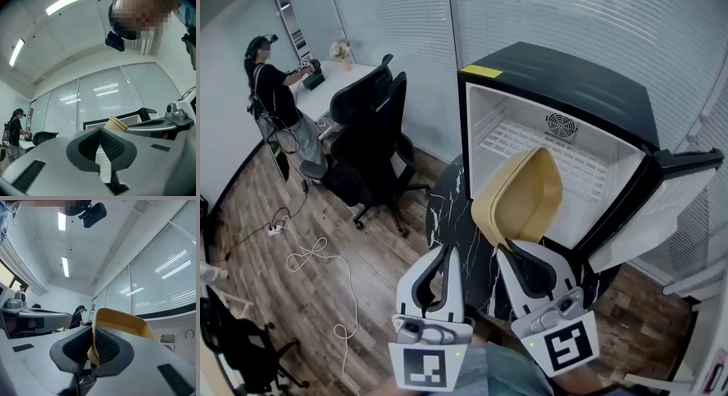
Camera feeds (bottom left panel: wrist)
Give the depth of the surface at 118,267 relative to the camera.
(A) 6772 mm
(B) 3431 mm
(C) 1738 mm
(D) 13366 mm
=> C
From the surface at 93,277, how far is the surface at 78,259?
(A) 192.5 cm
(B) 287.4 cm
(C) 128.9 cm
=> C
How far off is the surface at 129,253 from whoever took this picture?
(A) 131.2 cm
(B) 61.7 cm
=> A
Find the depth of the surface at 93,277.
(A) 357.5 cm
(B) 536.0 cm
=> A
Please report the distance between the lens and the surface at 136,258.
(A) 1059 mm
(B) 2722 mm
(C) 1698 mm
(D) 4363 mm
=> A
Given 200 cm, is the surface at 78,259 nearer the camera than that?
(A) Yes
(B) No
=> B
